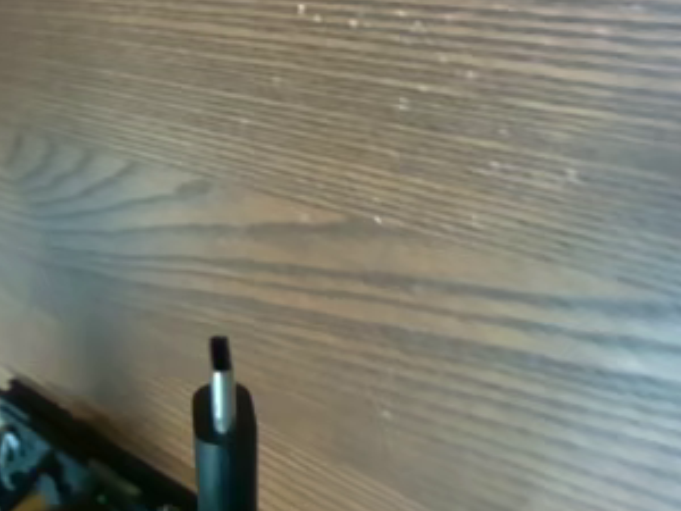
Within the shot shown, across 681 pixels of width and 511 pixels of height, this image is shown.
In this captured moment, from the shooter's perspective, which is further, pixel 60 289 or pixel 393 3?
pixel 60 289

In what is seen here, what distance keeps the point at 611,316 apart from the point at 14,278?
37.1 centimetres

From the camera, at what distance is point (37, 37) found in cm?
33.6

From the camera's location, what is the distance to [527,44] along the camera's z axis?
0.204 meters

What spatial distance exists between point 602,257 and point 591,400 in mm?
49

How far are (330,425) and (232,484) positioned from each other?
9.21 inches

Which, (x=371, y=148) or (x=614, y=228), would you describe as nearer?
(x=614, y=228)

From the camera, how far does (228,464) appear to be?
88 mm

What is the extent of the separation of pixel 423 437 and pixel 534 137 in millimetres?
128

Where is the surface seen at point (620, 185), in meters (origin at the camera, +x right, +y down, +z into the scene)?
(0.072, -0.018, 0.205)

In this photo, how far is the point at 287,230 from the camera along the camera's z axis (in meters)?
0.287

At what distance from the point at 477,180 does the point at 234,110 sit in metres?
0.100

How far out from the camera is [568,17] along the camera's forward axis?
0.642 feet

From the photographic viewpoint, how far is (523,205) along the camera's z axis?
0.734 feet

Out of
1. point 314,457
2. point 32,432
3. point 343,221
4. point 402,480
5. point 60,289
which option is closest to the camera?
point 343,221

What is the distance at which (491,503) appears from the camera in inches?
10.98

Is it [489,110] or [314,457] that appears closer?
[489,110]

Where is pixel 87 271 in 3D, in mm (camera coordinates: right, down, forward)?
(-140, 9, 393)

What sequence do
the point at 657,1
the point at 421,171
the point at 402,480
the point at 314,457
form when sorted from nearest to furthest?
the point at 657,1 → the point at 421,171 → the point at 402,480 → the point at 314,457

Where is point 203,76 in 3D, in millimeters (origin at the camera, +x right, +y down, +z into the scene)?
(-53, -68, 280)

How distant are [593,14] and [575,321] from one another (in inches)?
3.43

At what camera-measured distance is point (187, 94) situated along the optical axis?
0.290 meters

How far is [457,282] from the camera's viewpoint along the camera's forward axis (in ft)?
0.815
